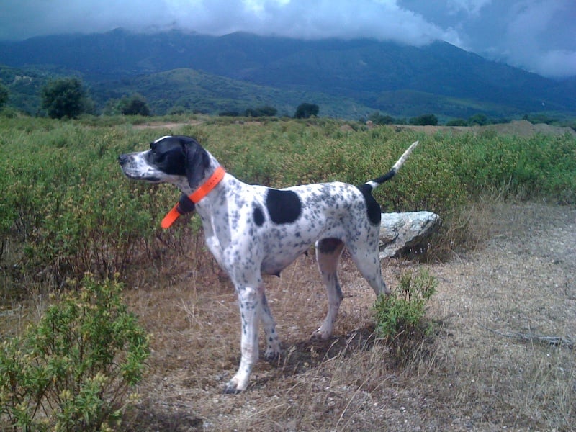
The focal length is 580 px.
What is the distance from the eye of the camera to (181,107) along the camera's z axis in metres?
31.7

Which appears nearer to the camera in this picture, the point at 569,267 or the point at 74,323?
the point at 74,323

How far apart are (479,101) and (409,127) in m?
3.95

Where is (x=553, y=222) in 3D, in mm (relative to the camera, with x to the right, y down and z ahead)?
(3719, 86, 8102)

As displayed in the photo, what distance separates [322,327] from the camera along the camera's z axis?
4.63 metres

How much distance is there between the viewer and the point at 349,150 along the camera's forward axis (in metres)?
8.99

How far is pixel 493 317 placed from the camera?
499 centimetres

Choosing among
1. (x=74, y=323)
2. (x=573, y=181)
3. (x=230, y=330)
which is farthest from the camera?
(x=573, y=181)

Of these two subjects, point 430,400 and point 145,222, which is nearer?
point 430,400

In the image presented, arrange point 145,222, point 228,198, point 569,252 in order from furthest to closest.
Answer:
point 569,252
point 145,222
point 228,198

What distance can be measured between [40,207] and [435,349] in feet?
12.9

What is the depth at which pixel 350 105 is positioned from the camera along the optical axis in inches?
1127

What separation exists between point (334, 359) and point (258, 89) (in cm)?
3370

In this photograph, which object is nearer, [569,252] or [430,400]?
[430,400]

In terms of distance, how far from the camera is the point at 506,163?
935cm

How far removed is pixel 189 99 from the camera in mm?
32500

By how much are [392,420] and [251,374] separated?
1025mm

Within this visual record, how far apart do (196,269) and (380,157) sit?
3.72 meters

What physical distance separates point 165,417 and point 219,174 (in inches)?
59.6

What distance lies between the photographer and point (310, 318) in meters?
5.10

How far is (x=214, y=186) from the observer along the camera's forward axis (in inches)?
147

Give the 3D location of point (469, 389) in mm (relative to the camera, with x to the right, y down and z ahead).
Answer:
(1183, 1136, 3777)

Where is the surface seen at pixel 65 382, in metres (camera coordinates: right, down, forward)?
(-1.17, 0.87, 3.03)
